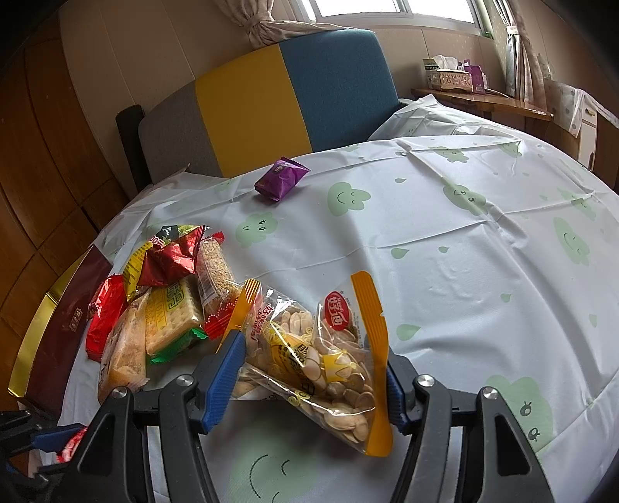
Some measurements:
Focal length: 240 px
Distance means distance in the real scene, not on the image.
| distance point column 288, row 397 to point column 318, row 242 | 13.3 centimeters |
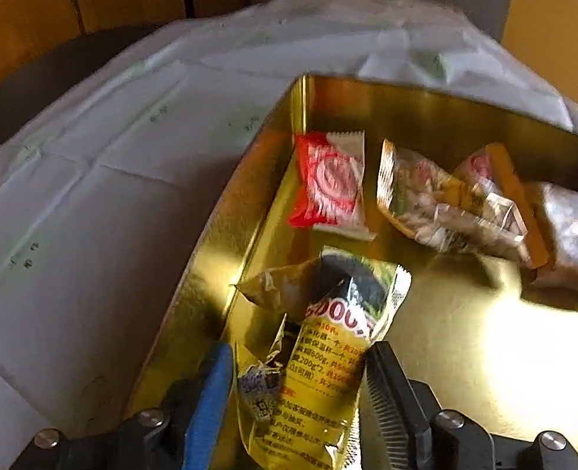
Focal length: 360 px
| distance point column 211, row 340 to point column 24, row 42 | 75.9 centimeters |
